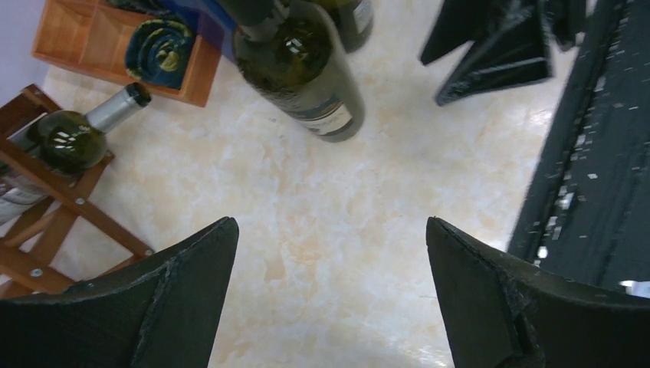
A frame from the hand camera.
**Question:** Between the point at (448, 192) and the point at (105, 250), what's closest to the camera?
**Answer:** the point at (448, 192)

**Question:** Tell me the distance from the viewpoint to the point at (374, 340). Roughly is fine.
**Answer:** around 38 centimeters

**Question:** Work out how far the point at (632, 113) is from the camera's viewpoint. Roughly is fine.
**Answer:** around 34 centimeters

